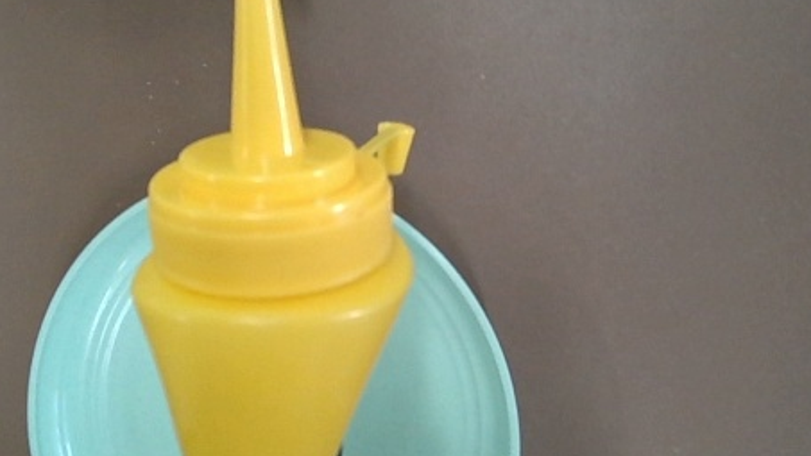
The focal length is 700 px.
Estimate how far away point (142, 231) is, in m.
0.283
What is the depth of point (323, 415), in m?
0.104
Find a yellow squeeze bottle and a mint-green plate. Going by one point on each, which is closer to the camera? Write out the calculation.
Yellow squeeze bottle: at (276, 276), depth ≈ 9.5 cm
Mint-green plate: at (435, 440), depth ≈ 26.4 cm
Comparison: 9.5 < 26.4
Closer to the camera: yellow squeeze bottle
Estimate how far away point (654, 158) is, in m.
0.256
